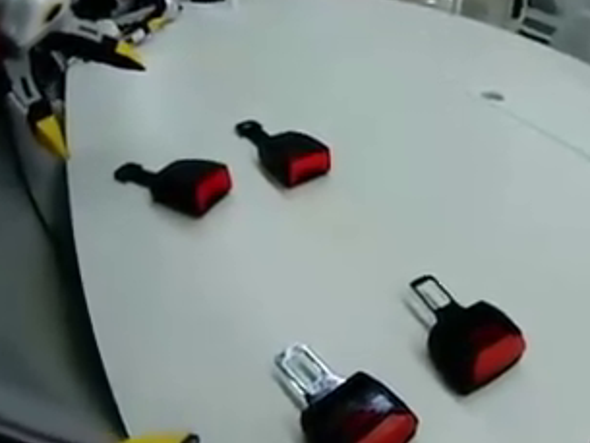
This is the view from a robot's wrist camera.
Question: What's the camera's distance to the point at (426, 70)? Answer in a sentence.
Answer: The point at (426, 70) sits about 65.6 centimetres away.

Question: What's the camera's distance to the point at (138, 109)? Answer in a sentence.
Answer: The point at (138, 109) sits about 57.5 centimetres away.

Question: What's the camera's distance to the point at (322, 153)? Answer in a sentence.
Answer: The point at (322, 153) sits about 38.3 centimetres away.

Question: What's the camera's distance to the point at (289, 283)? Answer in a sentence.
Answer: The point at (289, 283) sits about 29.0 centimetres away.

